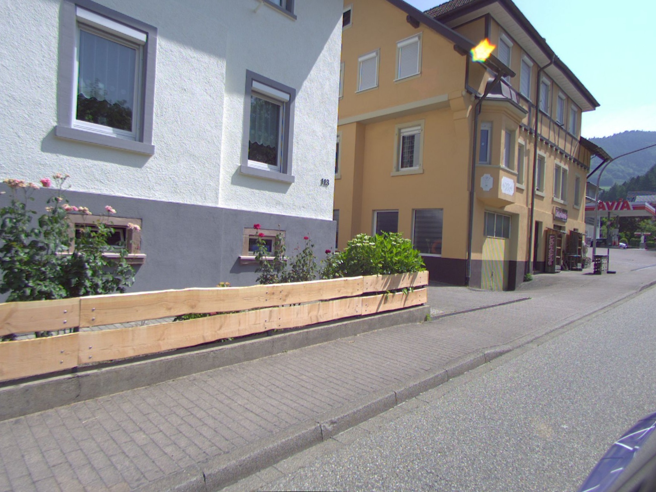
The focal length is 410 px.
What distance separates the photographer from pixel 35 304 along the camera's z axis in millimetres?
2959

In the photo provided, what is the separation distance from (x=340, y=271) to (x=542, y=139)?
15292 millimetres

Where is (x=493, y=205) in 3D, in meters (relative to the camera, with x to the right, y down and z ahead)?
(5.74, -1.35, 14.57)

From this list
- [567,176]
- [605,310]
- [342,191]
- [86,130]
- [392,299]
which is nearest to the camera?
[86,130]

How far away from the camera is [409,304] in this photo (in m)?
6.84

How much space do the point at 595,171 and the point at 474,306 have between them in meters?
19.7

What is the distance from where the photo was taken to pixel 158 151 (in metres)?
5.87

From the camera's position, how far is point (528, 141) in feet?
55.0

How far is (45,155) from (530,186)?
1702cm

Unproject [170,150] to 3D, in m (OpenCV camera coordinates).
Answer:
(-2.39, -1.39, 6.00)

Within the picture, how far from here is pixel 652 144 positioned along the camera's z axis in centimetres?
2515

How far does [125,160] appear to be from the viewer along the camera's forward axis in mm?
5536

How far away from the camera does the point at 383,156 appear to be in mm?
15324

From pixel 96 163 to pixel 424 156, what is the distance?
36.6 feet

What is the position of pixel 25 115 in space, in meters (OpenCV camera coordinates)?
(-3.65, -1.52, 4.66)

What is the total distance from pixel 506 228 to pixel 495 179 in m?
3.80

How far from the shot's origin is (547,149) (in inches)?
727

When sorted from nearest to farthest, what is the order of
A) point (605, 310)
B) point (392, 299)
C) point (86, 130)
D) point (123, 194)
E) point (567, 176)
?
1. point (86, 130)
2. point (123, 194)
3. point (392, 299)
4. point (605, 310)
5. point (567, 176)

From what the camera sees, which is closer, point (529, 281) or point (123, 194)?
point (123, 194)

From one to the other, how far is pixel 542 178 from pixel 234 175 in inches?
630

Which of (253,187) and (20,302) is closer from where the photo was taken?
(20,302)

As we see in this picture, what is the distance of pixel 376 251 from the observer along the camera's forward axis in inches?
259

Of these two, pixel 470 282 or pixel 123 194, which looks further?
pixel 470 282
